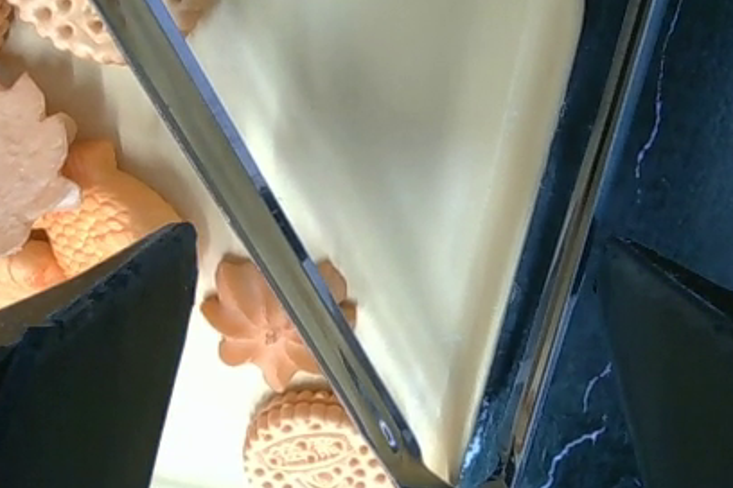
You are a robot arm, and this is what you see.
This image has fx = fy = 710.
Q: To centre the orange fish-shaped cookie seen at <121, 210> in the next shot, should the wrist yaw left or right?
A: Left.
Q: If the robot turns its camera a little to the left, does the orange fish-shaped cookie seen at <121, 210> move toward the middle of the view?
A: Yes.
